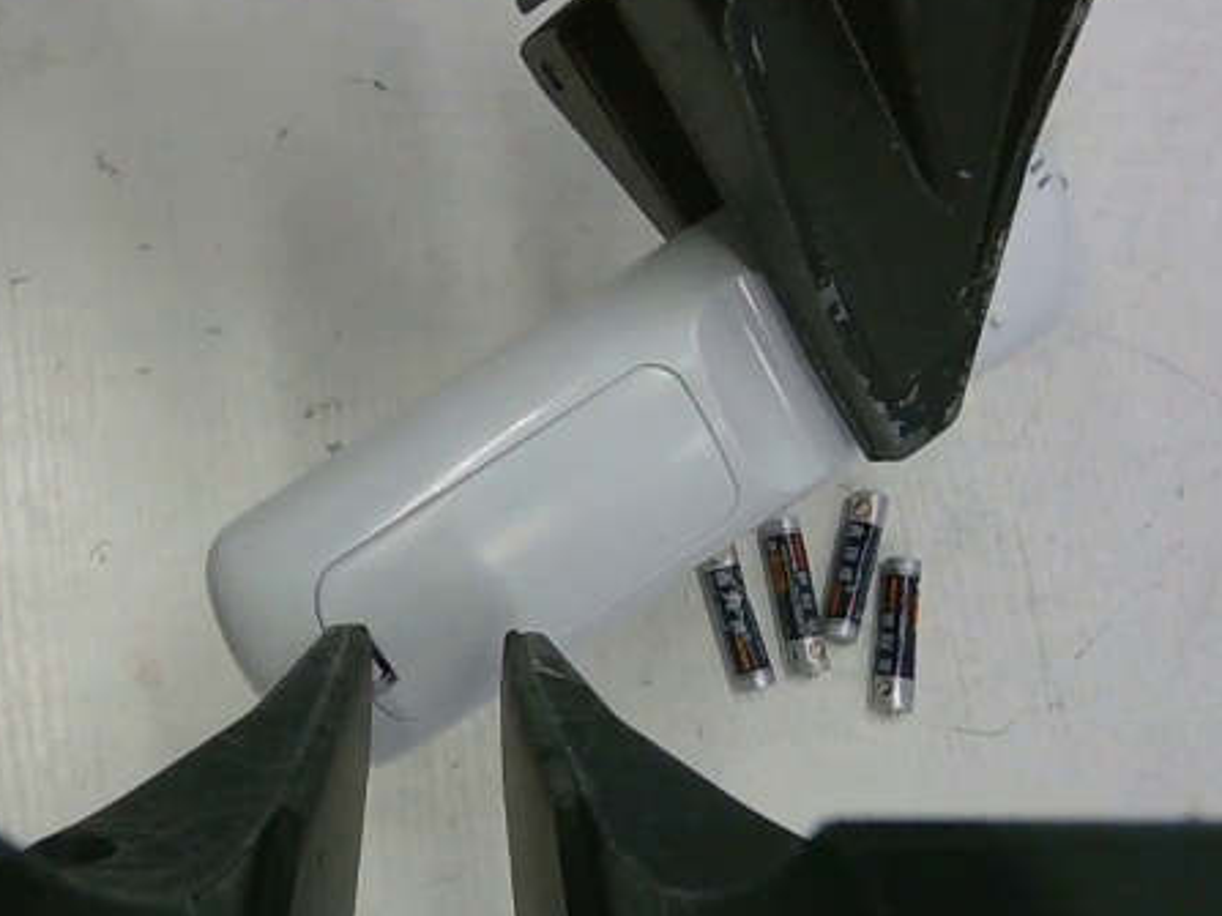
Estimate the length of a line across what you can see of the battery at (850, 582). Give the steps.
True size ≈ 4.3 cm
Edge pixels: (838, 644), (869, 491)
Size in the image = √((869 - 838)² + (644 - 491)²) = 156 px
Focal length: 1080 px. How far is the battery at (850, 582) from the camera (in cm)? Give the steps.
Depth = focal length · true size / size in the image = 1080 · 4.3 / 156 = 29.8 cm
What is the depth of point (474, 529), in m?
0.148
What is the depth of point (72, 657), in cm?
26.2
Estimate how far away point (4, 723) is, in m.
0.257
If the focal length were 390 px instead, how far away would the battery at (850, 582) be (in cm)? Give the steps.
Depth = focal length · true size / size in the image = 390 · 4.3 / 156 = 10.8 cm
